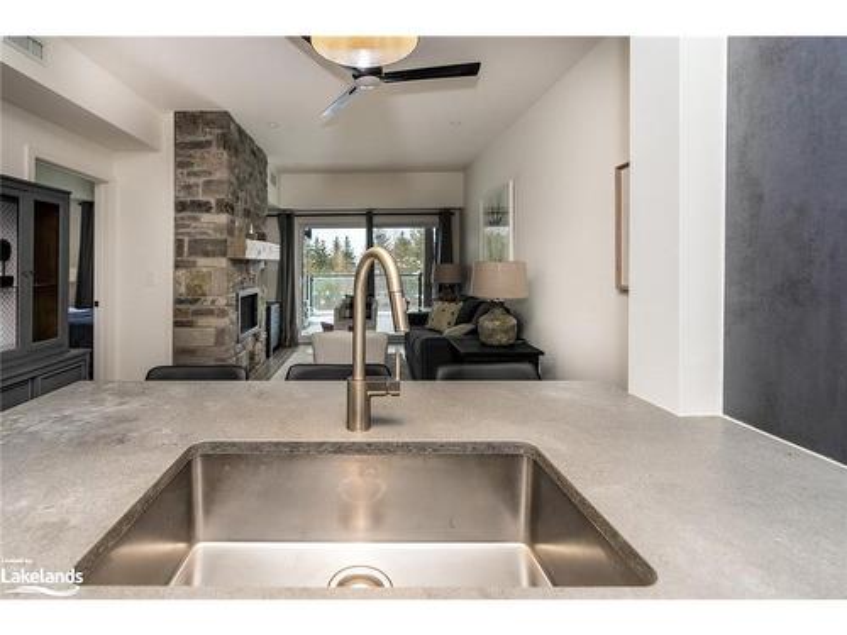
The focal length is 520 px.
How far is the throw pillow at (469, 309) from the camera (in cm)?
561.3
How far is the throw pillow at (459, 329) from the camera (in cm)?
514.1
